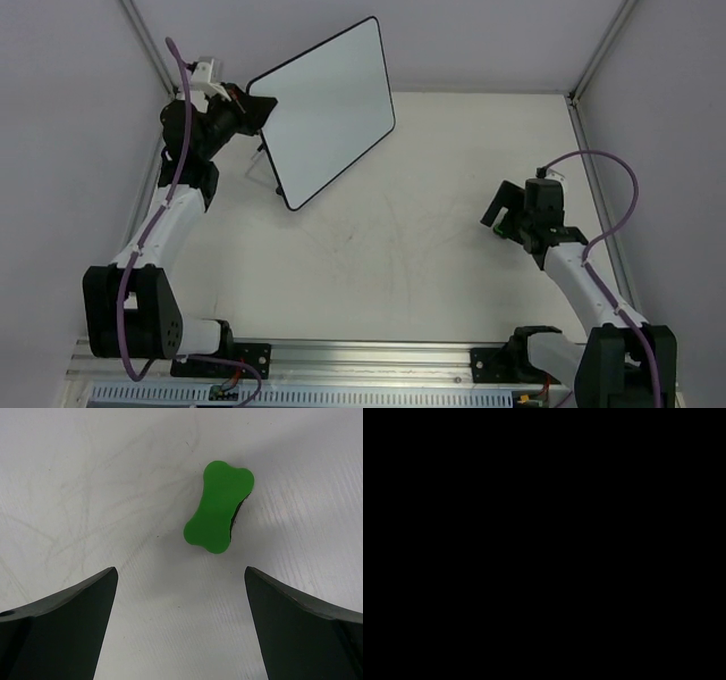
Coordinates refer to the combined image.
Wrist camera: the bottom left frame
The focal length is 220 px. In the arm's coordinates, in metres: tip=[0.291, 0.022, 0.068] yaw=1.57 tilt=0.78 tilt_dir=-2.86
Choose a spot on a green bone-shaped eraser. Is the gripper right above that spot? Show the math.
Green bone-shaped eraser: at (219, 506)
Where the gripper would land: (197, 556)
Offset right in the picture ≈ 0.021 m
Offset up in the picture ≈ 0.046 m
Picture right, in the arm's axes = (cos(yaw), sin(yaw)) = (cos(1.57), sin(1.57)) = (0.001, 1.000)
Picture up, in the arm's axes = (-sin(yaw), cos(yaw)) = (-1.000, 0.001)
Move = offset right × picture right + offset up × picture up = 0.021 × (0.001, 1.000) + 0.046 × (-1.000, 0.001) = (-0.046, 0.021) m
Goal = tip + move = (0.291, 0.022) + (-0.046, 0.021) = (0.245, 0.043) m
Distance to move = √((-0.046)² + 0.021²) = 0.051 m
Lined up (within 0.02 m)? 0.051 ≥ 0.02, so no
